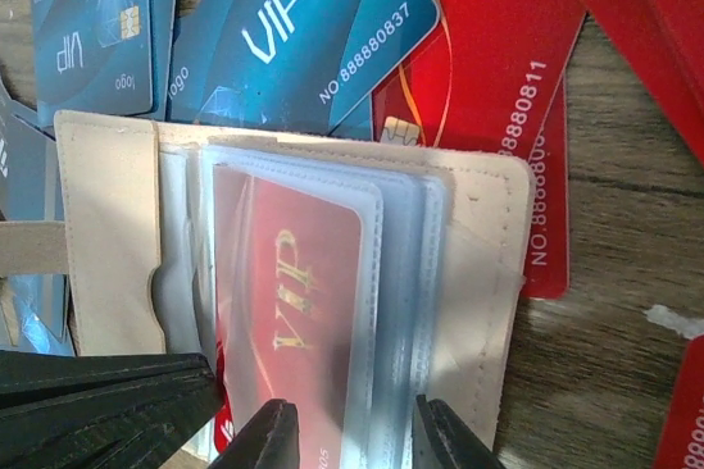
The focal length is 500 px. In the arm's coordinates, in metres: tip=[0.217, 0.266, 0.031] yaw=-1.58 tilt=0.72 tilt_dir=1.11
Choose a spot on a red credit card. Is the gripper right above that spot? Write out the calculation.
Red credit card: pixel (546, 258)
Spot straight below the gripper: (383, 411)
Gap right in the picture ≈ 0.029 m
Gap up in the picture ≈ 0.033 m
Picture right, in the arm's axes = (cos(yaw), sin(yaw)) = (cos(-1.58), sin(-1.58)) = (-0.009, -1.000)
Picture up, in the arm's axes = (-sin(yaw), cos(yaw)) = (1.000, -0.009)
Move = gap right × picture right + gap up × picture up = 0.029 × (-0.009, -1.000) + 0.033 × (1.000, -0.009) = (0.033, -0.029) m
Target = tip + move = (0.217, 0.266) + (0.033, -0.029) = (0.250, 0.237) m
Distance to move = √(0.033² + (-0.029)²) = 0.044 m
Lined up (within 0.02 m)? 0.044 ≥ 0.02, so no
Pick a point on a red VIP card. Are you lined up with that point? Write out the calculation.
Red VIP card: pixel (478, 82)
Spot straight below the gripper: (383, 411)
Gap right in the picture ≈ 0.015 m
Gap up in the picture ≈ 0.064 m
Picture right, in the arm's axes = (cos(yaw), sin(yaw)) = (cos(-1.58), sin(-1.58)) = (-0.009, -1.000)
Picture up, in the arm's axes = (-sin(yaw), cos(yaw)) = (1.000, -0.009)
Move = gap right × picture right + gap up × picture up = 0.015 × (-0.009, -1.000) + 0.064 × (1.000, -0.009) = (0.064, -0.016) m
Target = tip + move = (0.217, 0.266) + (0.064, -0.016) = (0.281, 0.250) m
Distance to move = √(0.064² + (-0.016)²) = 0.066 m
Lined up (within 0.02 m)? 0.066 ≥ 0.02, so no
